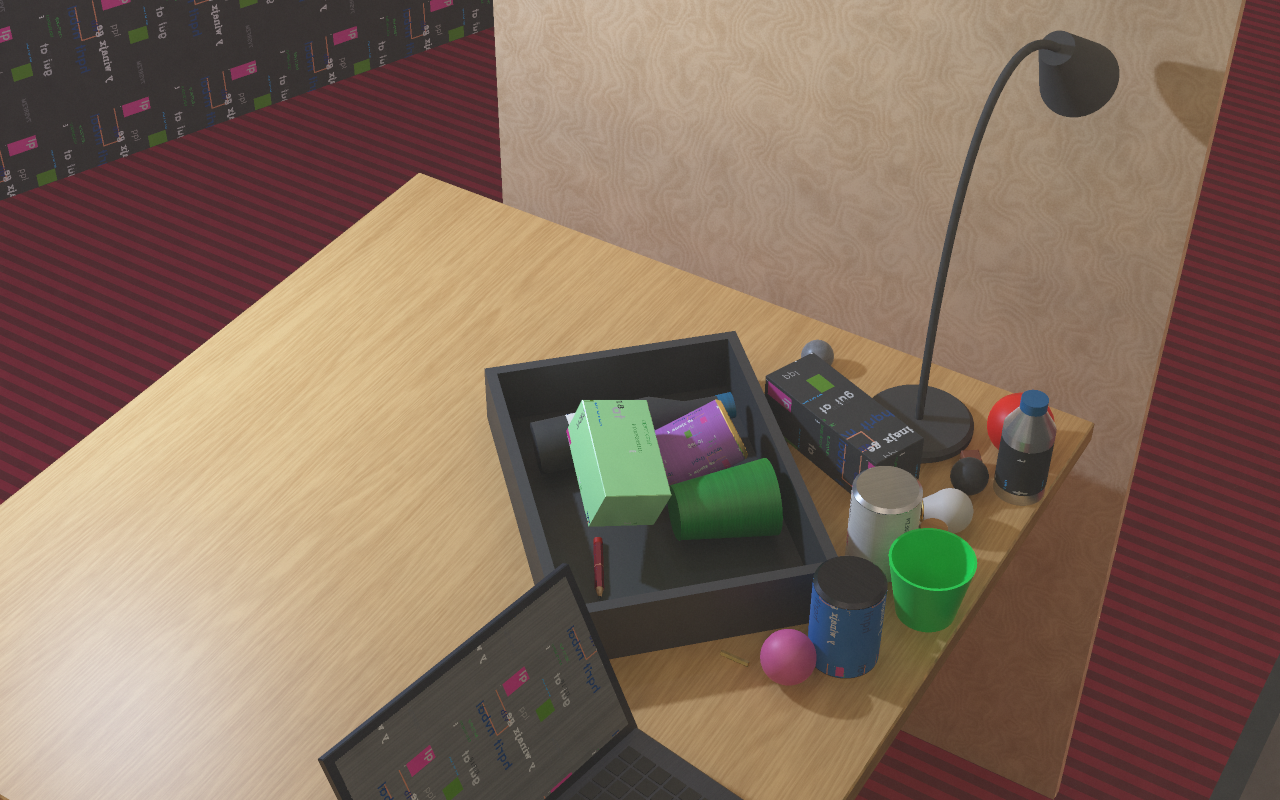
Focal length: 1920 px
What distance separates the box @ 838,422 from the camera?
Options: 2.14 metres | 5.38 metres | 3.39 metres | 8.53 metres

2.14 metres

If I drew a straight line from the spot at 343,382 to the can @ 847,615, how long would it be?
Options: 2.26 metres | 0.73 metres | 1.29 metres

0.73 metres

Compute the depth of the spot at 266,670 in camera coordinates.
Options: 1.07 metres | 1.95 metres

1.95 metres

depth from camera for the bulb @ 948,509
Options: 1.06 metres | 2.07 metres

2.07 metres

depth from camera for the can @ 847,615
Options: 1.25 metres | 1.88 metres | 0.83 metres | 0.56 metres

1.88 metres

Between the spot at 824,21 and the cup @ 933,570, what's closest to the camera?
Options: the spot at 824,21 | the cup @ 933,570

the cup @ 933,570

So how far away from us is the spot at 621,690 in this picture?
Options: 1.87 metres | 0.20 metres | 0.89 metres | 0.43 metres

1.87 metres

